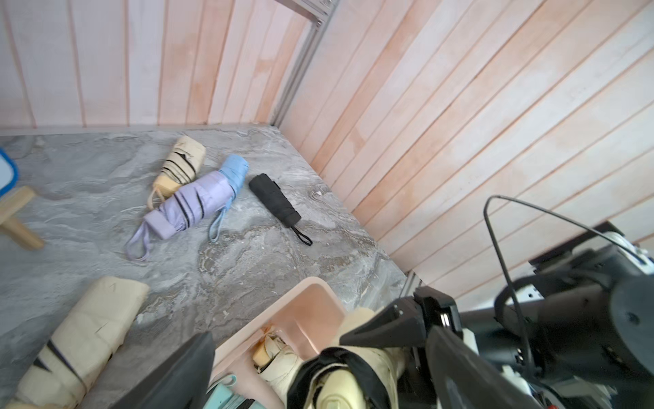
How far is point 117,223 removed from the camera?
383mm

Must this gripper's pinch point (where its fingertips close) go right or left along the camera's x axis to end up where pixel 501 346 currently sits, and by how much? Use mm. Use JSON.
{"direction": "right", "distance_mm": 144}

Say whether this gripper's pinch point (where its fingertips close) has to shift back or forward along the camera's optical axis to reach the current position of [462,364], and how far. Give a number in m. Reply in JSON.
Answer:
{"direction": "back", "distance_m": 0.021}

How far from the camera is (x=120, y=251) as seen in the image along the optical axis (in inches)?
14.24

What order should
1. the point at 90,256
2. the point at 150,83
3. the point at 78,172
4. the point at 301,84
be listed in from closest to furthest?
the point at 90,256
the point at 78,172
the point at 150,83
the point at 301,84

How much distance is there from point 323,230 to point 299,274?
16.2 centimetres

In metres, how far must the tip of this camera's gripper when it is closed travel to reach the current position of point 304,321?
0.328

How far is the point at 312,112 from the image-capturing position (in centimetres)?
80.1

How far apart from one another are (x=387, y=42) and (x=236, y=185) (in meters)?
0.540

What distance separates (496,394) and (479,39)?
70.6cm

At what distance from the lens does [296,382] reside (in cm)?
16.2

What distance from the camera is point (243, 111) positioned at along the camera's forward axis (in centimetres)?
73.9

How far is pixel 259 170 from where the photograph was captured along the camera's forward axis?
2.159 ft

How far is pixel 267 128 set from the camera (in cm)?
81.5

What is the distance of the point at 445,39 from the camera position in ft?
1.841

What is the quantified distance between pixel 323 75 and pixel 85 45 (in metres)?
0.558

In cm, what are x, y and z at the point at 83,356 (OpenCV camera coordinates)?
(-26.6, 15.4, 25.4)

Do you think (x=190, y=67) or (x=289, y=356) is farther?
(x=190, y=67)

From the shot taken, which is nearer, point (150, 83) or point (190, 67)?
point (150, 83)

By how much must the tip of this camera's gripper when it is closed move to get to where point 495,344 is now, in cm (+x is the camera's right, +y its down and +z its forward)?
(14.1, 5.1, 8.9)

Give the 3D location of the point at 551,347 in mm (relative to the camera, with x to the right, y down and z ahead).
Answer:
(175, 98, 173)

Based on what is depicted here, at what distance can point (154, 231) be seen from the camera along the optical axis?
39.7cm

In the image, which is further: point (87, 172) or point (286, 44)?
point (286, 44)

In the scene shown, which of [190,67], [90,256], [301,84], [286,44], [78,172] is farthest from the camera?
[301,84]

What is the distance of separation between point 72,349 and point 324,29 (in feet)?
2.736

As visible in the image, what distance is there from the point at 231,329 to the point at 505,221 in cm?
70.7

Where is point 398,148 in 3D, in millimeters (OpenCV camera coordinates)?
(237, -174, 698)
